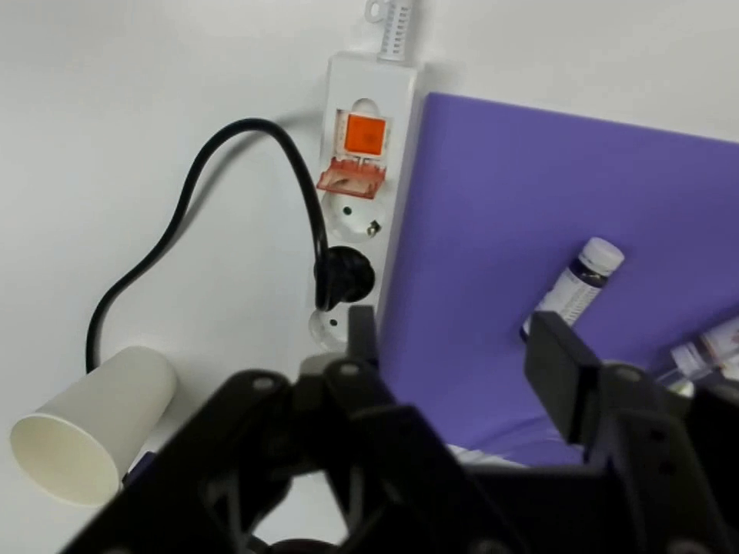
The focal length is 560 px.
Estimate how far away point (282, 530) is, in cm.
55.0
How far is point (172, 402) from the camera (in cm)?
50.3
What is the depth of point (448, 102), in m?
0.333
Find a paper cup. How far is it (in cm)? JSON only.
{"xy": [67, 443], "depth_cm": 42.4}
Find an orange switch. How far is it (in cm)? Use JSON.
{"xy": [365, 128], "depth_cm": 31.2}
